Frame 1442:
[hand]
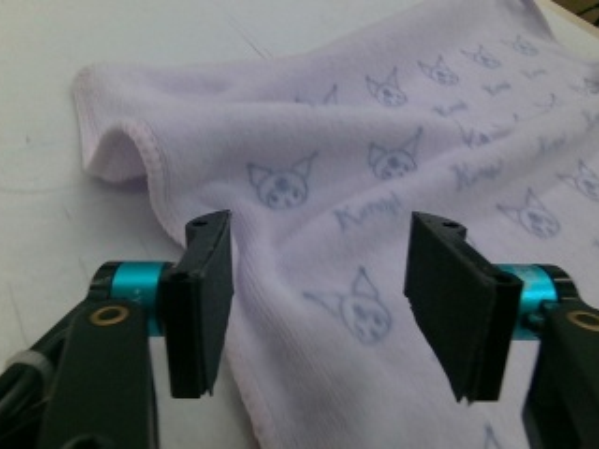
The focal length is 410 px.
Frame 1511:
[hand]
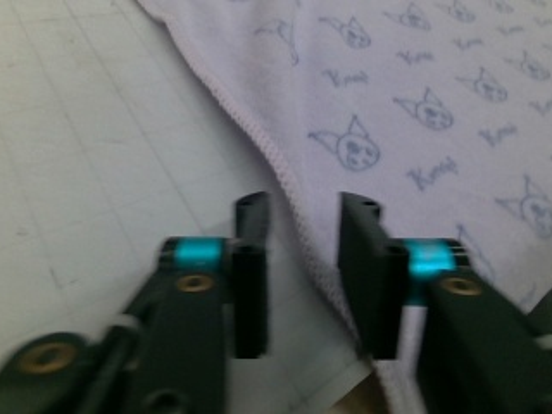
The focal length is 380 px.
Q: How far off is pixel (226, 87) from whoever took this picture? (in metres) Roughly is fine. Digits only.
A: 0.14
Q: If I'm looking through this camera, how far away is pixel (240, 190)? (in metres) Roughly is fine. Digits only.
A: 0.12
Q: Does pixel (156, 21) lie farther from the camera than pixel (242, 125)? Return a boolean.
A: true
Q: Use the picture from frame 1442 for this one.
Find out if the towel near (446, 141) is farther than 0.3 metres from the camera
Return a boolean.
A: false
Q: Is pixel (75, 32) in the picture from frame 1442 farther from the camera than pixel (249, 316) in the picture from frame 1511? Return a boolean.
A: true
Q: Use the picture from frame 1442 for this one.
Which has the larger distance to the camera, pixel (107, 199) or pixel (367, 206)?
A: pixel (367, 206)
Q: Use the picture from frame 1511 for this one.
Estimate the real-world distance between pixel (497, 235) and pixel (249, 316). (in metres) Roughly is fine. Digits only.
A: 0.10
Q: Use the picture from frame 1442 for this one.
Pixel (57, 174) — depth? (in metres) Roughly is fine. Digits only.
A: 0.14
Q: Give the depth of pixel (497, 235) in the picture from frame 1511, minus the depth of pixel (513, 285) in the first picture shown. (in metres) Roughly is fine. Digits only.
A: 0.06
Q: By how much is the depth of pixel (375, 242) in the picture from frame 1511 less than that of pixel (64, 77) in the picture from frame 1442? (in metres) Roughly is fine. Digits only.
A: 0.10
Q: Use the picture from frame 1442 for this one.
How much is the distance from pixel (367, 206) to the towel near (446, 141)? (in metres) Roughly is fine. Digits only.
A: 0.07
